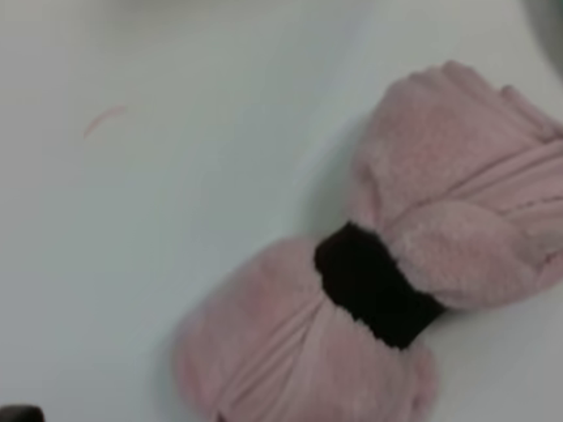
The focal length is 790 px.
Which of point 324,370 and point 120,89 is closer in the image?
point 324,370

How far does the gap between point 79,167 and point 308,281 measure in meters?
0.169

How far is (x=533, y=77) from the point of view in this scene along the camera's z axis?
0.358 m

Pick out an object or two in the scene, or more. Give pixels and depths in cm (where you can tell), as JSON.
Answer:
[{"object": "black band", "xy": [378, 282]}, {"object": "tabletop", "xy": [72, 265], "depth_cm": 42.9}]

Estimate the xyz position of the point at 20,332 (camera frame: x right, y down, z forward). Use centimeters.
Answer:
(-14.4, 6.7, 44.0)

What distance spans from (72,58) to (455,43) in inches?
7.81

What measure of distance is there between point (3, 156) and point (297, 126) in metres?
0.167

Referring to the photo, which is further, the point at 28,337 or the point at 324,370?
the point at 28,337

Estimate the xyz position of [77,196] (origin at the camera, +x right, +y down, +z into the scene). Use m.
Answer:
(-0.109, -0.007, 0.428)

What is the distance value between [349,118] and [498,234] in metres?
0.122

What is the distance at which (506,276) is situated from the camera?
290mm

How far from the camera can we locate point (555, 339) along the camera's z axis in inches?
14.02

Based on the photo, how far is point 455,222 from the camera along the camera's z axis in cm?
28.4

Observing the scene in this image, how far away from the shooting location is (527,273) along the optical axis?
11.61 inches

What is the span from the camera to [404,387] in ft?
1.084

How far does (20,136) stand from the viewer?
0.437 meters

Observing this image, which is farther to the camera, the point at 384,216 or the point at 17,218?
the point at 17,218

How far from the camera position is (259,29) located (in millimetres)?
396
